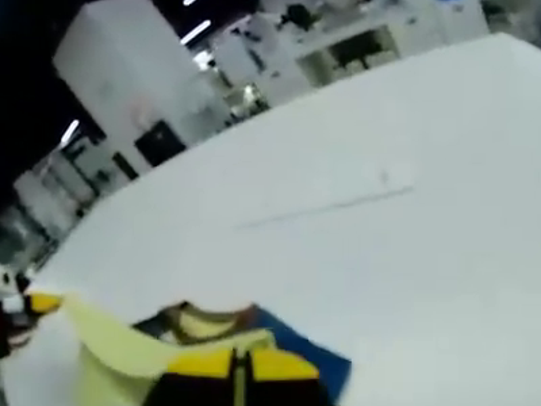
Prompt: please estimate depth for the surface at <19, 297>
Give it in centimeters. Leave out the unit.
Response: 25.8

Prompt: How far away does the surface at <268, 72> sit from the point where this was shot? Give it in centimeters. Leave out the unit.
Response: 212.2

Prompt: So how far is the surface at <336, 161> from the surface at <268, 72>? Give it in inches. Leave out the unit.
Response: 76.1

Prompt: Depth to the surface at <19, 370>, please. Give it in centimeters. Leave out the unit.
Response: 44.1

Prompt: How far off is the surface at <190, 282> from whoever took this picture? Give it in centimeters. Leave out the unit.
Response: 40.7

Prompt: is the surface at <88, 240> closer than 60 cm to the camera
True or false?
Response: False.

